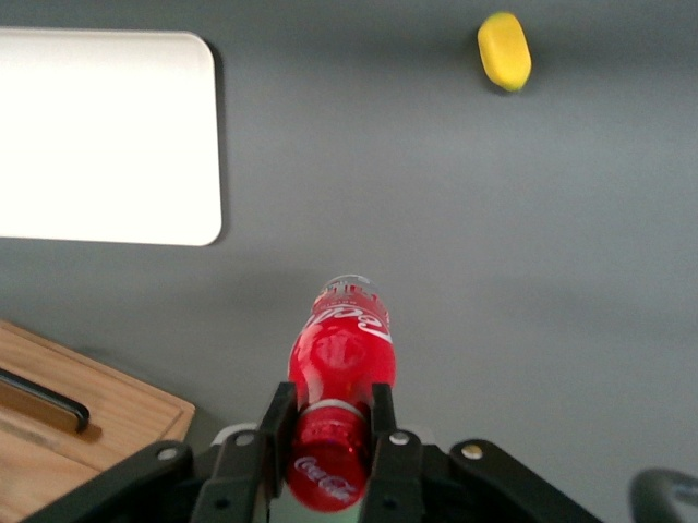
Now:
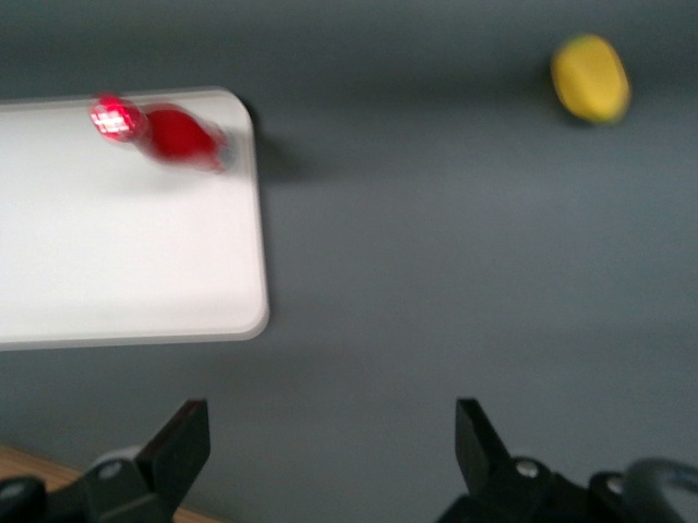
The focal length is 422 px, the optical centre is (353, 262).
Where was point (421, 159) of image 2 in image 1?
[359, 110]
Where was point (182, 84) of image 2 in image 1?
[157, 25]
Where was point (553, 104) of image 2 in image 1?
[476, 70]
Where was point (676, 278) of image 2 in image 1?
[565, 231]
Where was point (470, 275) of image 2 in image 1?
[393, 213]
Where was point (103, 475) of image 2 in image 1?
on the gripper
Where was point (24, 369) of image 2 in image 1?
[22, 261]
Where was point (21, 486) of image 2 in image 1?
on the gripper
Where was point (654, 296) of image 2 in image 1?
[545, 245]
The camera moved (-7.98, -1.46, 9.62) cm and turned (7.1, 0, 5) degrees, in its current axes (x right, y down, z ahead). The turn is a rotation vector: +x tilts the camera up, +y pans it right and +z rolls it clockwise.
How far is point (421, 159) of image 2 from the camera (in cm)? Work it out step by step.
Same point in image 1: (359, 110)
Lens distortion: small
With the camera's turn undone = (359, 110) rotated by (-7.1, 0, -5) degrees = (348, 167)
Disparity in x = 348 - 421 = -73 px
Pixels from centre = 348 - 353 = -5 px
Depth = (focal length * move right - pixels from centre * move ahead) / disparity = (422 * (-7.98) - (-5) * 9.62) / (-73) = (-3367.56 - (-48.1)) / (-73) = -3319.46 / (-73) = 45.5 cm
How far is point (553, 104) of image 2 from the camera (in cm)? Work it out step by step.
Same point in image 1: (476, 70)
Lens distortion: small
With the camera's turn undone = (476, 70) rotated by (-7.1, 0, -5) degrees = (456, 121)
Disparity in x = 456 - 553 = -97 px
Pixels from centre = 456 - 353 = 103 px
Depth = (focal length * move right - pixels from centre * move ahead) / disparity = (422 * (-7.98) - 103 * 9.62) / (-97) = (-3367.56 - 990.86) / (-97) = -4358.42 / (-97) = 44.9 cm
